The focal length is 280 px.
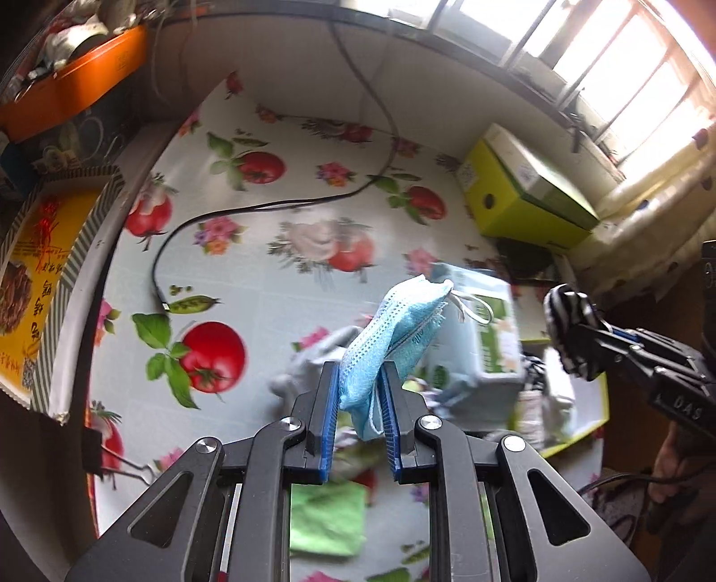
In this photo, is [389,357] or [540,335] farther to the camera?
[540,335]

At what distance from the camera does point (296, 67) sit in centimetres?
29.9

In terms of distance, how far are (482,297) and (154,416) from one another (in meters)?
0.338

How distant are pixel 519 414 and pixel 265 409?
26.6 centimetres

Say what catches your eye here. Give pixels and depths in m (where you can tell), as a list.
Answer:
- blue face mask [394,340]: 0.123 m
- black cable [255,208]

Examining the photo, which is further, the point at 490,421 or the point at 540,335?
the point at 540,335

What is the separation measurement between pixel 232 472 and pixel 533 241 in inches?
20.86

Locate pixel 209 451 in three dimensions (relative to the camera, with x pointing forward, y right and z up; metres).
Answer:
(0.063, -0.043, -0.044)

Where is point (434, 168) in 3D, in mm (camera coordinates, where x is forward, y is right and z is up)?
(440, 140, 236)

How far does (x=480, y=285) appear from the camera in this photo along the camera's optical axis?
26.7 cm

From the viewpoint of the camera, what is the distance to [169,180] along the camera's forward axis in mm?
245

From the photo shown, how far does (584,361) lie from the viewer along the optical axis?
12.5cm

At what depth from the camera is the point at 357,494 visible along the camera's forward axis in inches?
8.00

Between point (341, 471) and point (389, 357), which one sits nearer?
point (389, 357)

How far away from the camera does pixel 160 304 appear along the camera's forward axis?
223mm

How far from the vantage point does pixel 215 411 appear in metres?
0.206

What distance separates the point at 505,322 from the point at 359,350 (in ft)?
0.671

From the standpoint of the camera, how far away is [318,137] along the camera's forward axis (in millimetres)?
385
